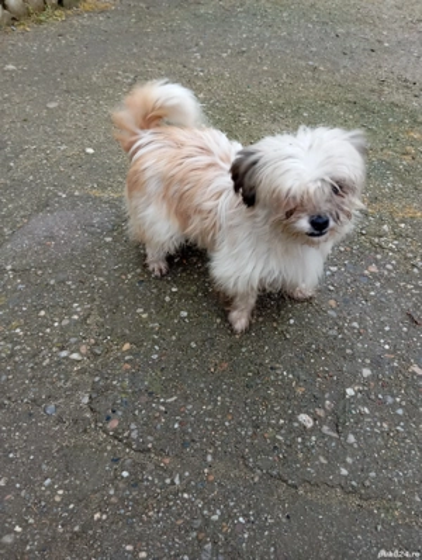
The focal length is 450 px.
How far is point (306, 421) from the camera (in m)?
0.816
